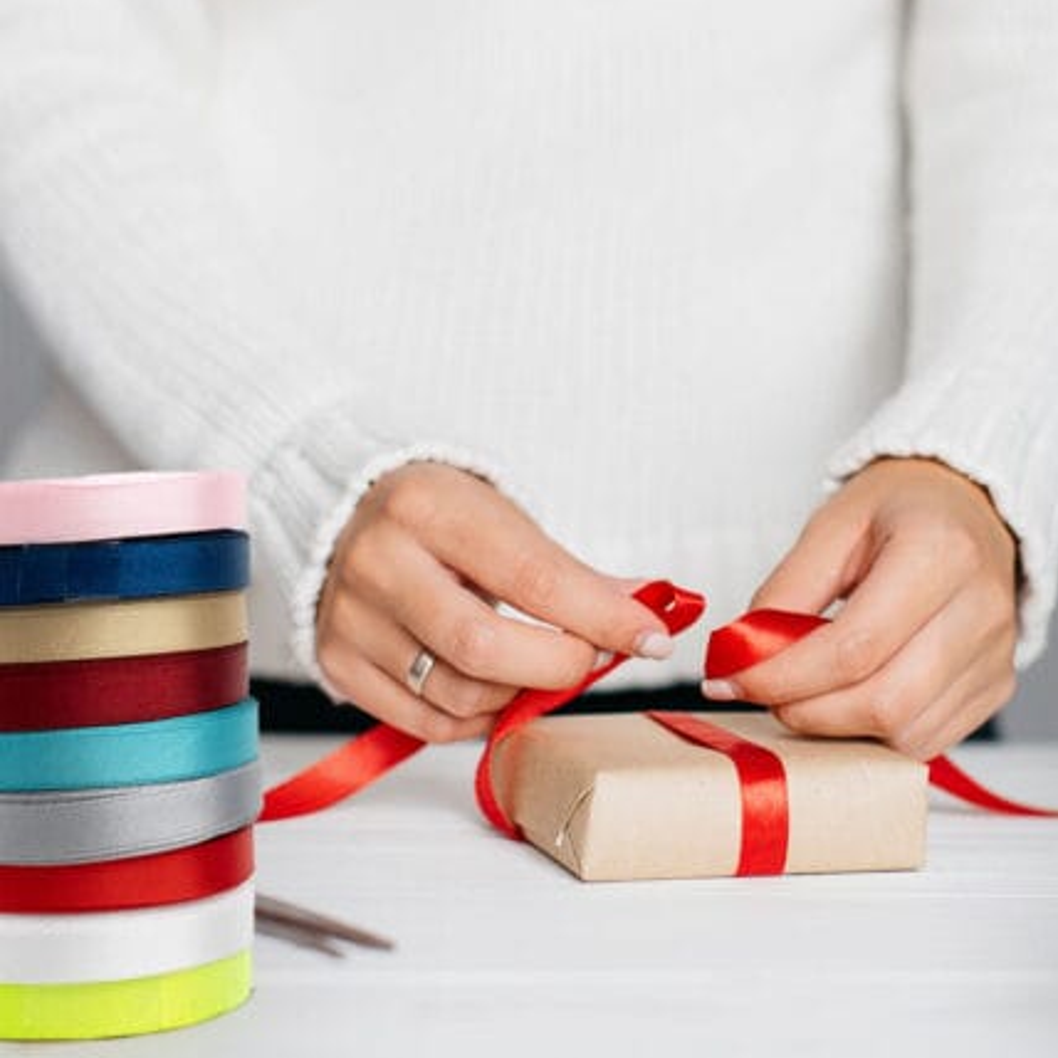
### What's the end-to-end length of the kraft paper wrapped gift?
144 millimeters

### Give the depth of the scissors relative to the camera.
1085 millimeters

